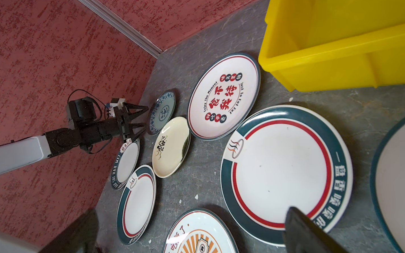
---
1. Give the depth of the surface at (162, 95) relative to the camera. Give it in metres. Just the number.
0.670
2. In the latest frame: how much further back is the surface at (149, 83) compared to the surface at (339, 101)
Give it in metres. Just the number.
0.551
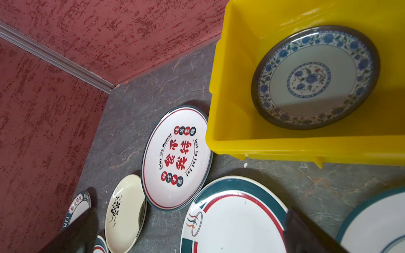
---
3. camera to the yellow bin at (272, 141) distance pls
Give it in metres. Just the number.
0.189
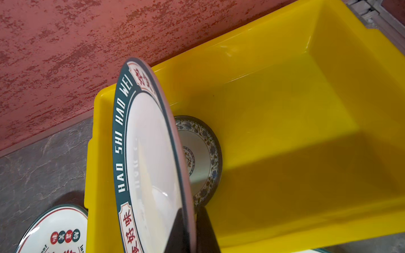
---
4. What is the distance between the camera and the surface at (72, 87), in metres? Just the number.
0.377
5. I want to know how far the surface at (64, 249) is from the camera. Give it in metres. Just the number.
0.326
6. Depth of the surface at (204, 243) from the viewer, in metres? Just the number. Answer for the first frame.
0.331
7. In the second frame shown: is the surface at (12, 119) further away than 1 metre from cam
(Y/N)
N
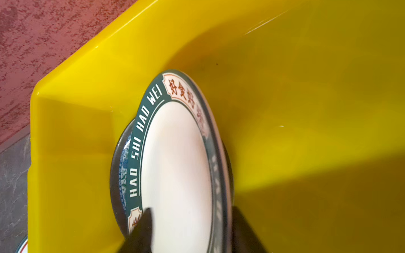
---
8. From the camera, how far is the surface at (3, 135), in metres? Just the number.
0.401
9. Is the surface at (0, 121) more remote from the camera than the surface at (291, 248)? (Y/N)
Y
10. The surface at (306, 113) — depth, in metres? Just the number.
0.171
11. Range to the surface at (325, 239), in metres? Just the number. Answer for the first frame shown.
0.078
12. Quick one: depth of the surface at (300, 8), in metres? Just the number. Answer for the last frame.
0.177
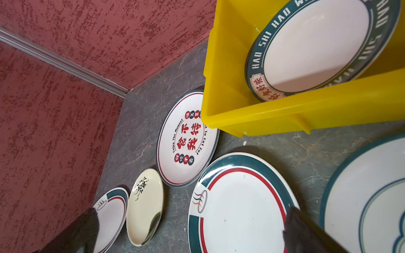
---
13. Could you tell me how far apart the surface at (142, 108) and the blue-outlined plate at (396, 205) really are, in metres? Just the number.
0.634
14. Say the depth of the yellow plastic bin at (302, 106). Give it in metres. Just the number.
0.175
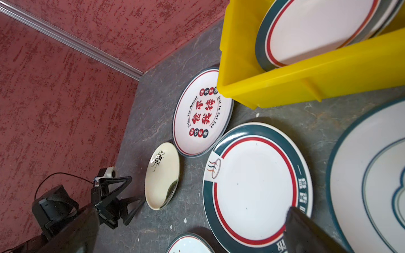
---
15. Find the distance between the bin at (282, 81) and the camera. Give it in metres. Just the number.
0.216
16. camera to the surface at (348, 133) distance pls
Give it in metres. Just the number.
0.221
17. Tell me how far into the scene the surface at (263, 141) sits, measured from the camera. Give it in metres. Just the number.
0.305
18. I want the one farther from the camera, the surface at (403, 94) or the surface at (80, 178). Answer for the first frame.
surface at (80, 178)
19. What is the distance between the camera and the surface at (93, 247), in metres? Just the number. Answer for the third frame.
0.217
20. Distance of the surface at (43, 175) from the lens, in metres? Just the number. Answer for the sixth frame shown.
0.663
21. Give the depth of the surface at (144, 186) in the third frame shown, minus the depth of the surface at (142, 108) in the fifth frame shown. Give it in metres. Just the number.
-0.482
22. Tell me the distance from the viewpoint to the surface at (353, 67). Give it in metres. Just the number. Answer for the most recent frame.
0.182
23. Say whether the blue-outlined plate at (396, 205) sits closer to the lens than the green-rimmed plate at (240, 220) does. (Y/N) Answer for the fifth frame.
Y
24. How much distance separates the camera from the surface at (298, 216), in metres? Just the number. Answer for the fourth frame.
0.167
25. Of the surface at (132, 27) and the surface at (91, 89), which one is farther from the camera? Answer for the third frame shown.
surface at (91, 89)
